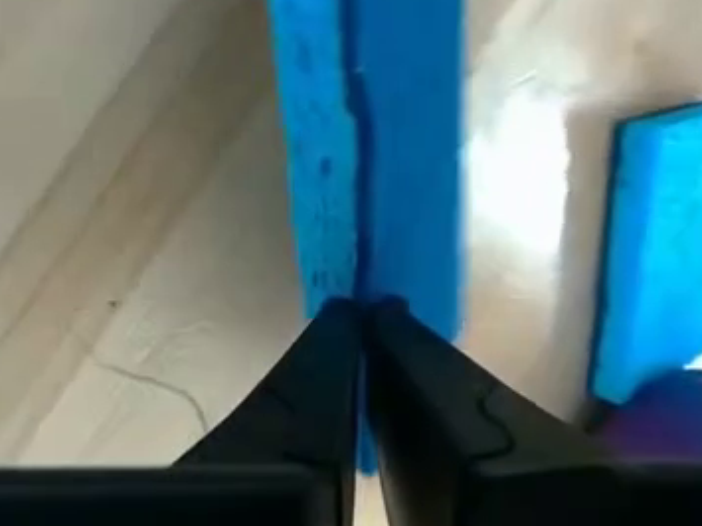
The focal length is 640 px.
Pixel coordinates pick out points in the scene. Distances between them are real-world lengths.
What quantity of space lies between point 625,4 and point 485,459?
0.631 feet

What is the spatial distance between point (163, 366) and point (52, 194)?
4.5cm

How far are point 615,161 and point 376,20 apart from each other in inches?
6.10

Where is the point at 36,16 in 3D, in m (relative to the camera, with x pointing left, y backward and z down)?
(0.053, -0.102, -0.041)

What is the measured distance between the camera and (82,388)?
0.127m

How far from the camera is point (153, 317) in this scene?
132mm

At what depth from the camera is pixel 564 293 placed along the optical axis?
9.10 inches

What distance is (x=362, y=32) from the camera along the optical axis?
0.099 meters

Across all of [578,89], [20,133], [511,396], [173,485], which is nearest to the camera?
[173,485]

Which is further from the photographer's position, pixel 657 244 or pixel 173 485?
pixel 657 244

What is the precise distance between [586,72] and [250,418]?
0.177m

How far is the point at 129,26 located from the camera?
11.2 cm

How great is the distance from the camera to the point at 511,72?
0.594ft

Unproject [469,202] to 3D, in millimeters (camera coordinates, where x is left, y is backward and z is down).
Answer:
(-33, -185, -17)

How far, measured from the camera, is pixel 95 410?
0.130 m

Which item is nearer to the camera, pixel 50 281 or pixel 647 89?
pixel 50 281

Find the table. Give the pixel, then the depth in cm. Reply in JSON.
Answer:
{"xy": [523, 171], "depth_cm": 19.7}

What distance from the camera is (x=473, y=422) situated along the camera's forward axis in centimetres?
6.7
